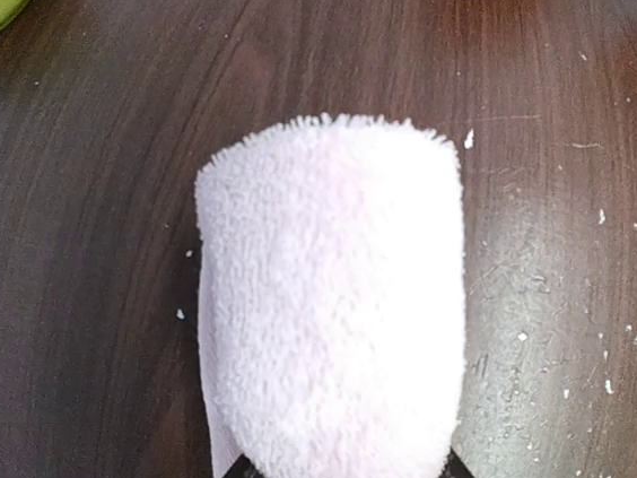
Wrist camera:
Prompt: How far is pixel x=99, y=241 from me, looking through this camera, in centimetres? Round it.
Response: 13cm.

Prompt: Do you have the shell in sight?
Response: No.

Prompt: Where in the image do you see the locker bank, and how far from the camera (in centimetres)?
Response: Not in this picture.

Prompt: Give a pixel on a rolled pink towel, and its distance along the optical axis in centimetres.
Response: x=329, y=319, 7cm

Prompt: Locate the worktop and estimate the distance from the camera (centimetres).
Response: x=560, y=148, 13cm

